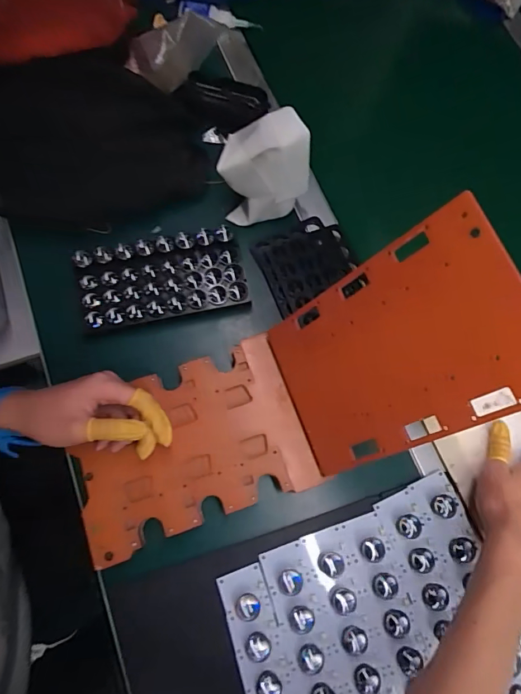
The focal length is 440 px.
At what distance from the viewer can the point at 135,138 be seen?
21.60 inches

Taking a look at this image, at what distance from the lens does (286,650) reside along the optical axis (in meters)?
0.423

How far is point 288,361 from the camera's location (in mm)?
453

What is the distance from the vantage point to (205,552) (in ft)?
1.493

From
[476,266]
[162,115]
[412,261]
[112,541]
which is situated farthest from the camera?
[162,115]

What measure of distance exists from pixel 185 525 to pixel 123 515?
0.198 ft

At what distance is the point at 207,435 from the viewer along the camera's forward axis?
1.496 feet

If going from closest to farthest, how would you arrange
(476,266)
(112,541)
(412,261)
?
(476,266), (412,261), (112,541)

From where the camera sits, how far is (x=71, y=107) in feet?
1.802

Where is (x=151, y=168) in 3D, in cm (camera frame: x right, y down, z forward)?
(-13.7, -22.3, 55.4)

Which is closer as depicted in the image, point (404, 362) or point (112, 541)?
point (404, 362)

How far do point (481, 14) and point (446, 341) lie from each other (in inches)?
25.86

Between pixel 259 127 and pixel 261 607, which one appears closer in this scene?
pixel 261 607

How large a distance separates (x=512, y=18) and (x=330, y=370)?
688 mm

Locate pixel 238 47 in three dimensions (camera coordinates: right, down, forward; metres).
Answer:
(-0.032, -0.445, 0.658)

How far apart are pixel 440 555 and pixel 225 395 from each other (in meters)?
0.274

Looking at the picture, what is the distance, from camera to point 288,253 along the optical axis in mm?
552

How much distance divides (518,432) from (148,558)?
0.425 meters

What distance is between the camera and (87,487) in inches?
17.05

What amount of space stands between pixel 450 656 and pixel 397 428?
0.177m

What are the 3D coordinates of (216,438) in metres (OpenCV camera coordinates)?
(-0.045, 0.094, 0.456)

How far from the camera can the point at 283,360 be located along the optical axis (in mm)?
457

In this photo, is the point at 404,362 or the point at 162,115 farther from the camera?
the point at 162,115
